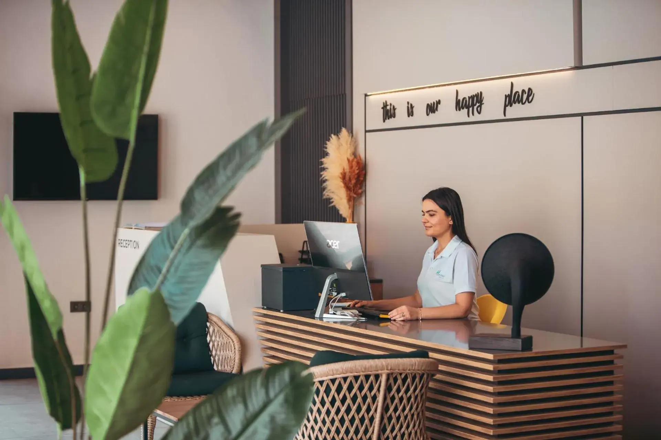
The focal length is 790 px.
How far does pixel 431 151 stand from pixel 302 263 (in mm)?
1415

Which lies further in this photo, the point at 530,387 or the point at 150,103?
the point at 150,103

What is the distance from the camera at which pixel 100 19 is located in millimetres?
7633

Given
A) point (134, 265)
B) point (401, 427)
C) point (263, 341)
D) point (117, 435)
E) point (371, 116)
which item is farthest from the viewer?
point (371, 116)

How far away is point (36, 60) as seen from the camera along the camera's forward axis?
7.44m

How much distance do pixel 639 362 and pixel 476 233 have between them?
155 centimetres

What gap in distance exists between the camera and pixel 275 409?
1.02m

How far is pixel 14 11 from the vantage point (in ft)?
24.2

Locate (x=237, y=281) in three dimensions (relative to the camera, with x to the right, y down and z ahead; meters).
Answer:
(-0.57, 0.37, 4.80)

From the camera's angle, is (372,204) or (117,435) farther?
(372,204)

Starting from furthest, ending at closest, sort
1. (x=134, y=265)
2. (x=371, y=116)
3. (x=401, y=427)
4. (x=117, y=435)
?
(x=371, y=116)
(x=134, y=265)
(x=401, y=427)
(x=117, y=435)

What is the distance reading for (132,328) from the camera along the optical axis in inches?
35.4

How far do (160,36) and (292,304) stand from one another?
365 cm

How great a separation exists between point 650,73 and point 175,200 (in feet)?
15.2

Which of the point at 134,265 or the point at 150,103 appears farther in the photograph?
the point at 150,103

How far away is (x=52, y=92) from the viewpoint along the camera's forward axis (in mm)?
7570

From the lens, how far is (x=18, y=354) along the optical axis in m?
7.34

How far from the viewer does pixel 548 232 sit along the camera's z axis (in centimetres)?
550

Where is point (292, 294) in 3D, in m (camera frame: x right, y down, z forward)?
(-0.22, 0.44, 4.58)

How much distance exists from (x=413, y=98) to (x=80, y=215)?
3.20 m

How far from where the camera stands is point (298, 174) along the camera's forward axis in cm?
789

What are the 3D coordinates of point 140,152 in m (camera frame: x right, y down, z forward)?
(-1.85, -0.66, 7.65)

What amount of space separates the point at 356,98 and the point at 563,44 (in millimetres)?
2207
